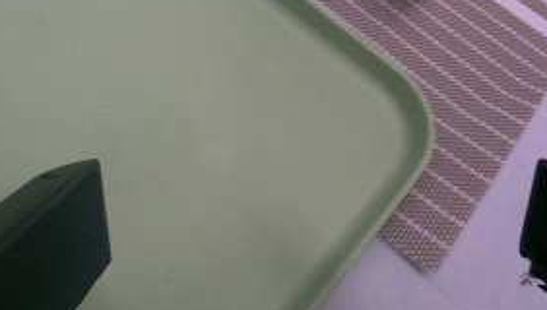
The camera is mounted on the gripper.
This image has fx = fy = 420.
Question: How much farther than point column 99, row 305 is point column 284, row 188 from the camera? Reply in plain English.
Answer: Compared with point column 99, row 305, point column 284, row 188 is farther from the lens by 0.9 inches.

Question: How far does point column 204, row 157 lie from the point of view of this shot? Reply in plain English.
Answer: The range from the camera to point column 204, row 157 is 6.7 inches.

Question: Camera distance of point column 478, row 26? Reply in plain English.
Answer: From the viewpoint of this photo, point column 478, row 26 is 8.7 inches away.

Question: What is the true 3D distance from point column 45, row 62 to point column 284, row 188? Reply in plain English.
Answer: Measured in 3D, the distance from point column 45, row 62 to point column 284, row 188 is 4.5 inches.

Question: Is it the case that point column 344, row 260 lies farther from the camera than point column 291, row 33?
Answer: no

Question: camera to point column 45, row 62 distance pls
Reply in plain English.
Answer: In this image, the depth of point column 45, row 62 is roughly 7.0 inches.

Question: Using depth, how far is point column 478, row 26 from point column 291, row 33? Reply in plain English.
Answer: Point column 478, row 26 and point column 291, row 33 are 4.0 inches apart.

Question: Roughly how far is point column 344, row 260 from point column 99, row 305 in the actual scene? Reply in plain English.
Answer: The distance separating point column 344, row 260 and point column 99, row 305 is roughly 3.4 inches.

